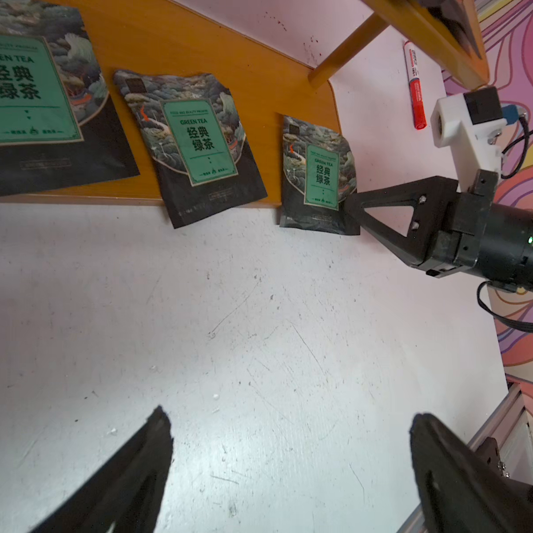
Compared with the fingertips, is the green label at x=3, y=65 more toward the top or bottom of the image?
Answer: The green label at x=3, y=65 is nearer the top of the image than the fingertips.
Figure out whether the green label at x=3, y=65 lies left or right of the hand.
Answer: Left, I think.
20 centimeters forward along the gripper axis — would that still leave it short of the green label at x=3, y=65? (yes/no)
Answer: No
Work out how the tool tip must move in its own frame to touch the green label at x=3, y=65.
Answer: Move the gripper 13.0 centimeters left, 10.2 centimeters up and 9.5 centimeters forward.
